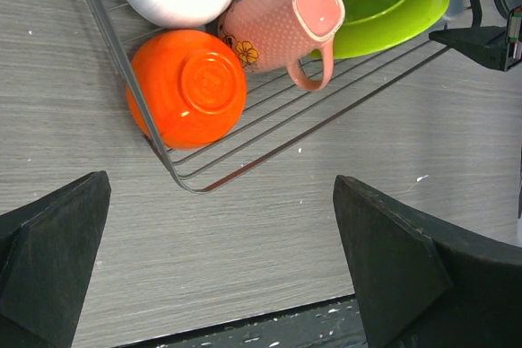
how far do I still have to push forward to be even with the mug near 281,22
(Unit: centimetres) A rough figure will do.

About 19 cm

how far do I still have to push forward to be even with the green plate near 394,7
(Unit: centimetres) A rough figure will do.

About 24 cm

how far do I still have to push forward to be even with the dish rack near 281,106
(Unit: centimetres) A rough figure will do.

About 23 cm

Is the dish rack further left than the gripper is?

Nope

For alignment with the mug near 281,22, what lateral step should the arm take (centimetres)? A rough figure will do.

5 cm to the right

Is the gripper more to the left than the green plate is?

Yep

